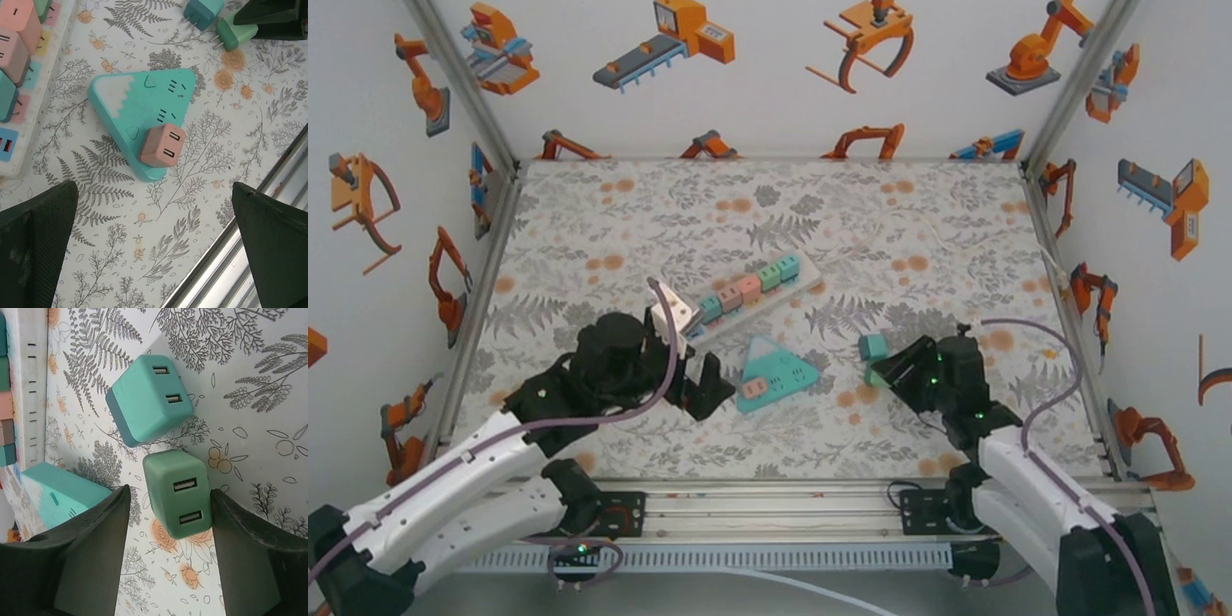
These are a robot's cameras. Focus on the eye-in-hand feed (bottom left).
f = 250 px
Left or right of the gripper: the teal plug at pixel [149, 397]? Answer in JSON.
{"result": "left"}
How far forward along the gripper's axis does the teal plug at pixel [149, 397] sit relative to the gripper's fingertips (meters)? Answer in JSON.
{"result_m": 0.032}
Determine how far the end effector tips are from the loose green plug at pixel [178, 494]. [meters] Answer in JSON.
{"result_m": 0.018}
